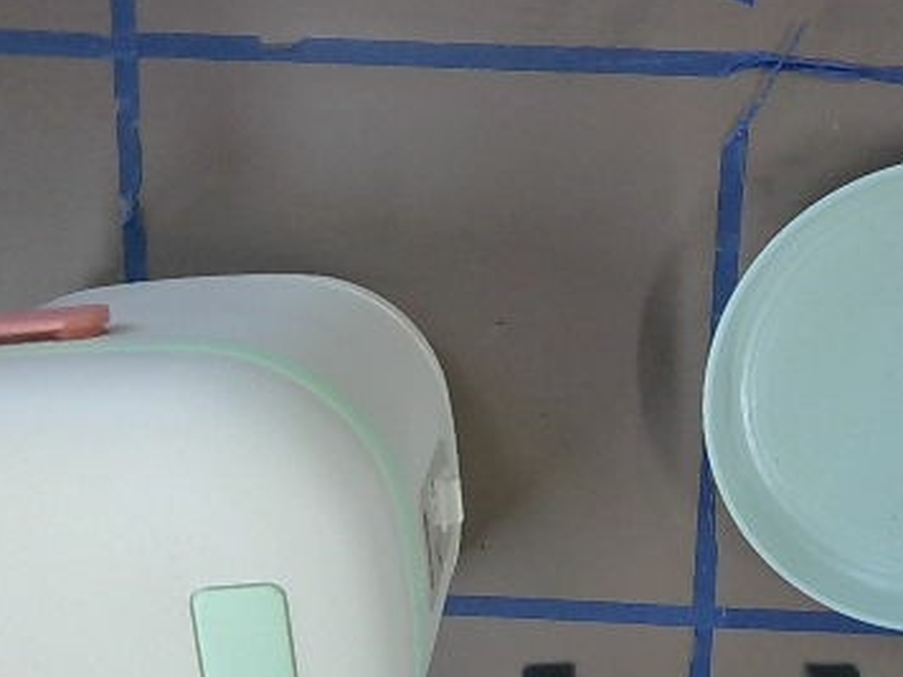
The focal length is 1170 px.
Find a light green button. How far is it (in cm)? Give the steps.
Position in the image: (244, 627)
Edges: (200, 667), (293, 653)
Size in the image = √((293 − 200)² + (667 − 653)²) = 94 px
True size ≈ 2.6 cm
Depth = focal length × true size ÷ size in the image = 1170 × 2.6 ÷ 94 = 32.4 cm
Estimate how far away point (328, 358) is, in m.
0.362
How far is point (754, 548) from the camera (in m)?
0.484
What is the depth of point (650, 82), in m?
0.469
